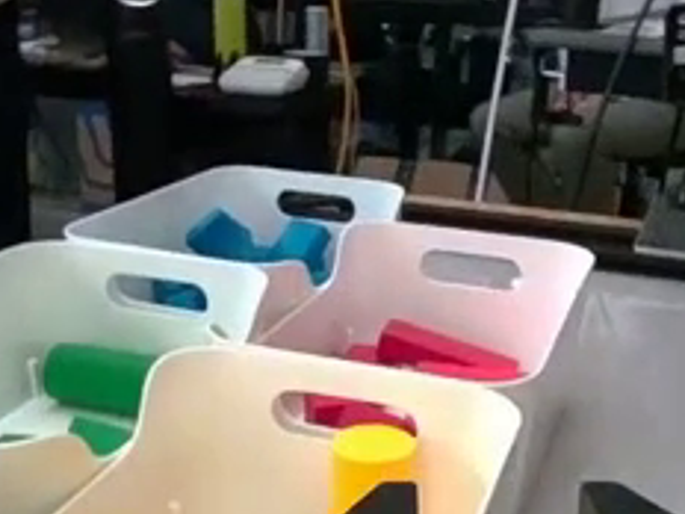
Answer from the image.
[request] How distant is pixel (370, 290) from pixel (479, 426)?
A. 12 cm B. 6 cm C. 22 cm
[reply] C
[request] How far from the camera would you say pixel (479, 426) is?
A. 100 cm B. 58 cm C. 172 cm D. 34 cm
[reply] D
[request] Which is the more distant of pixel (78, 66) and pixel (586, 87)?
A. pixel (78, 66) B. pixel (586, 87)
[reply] A
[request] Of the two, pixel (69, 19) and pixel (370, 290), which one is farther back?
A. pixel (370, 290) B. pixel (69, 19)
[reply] B
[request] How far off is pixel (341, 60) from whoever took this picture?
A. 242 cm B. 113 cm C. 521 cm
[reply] A
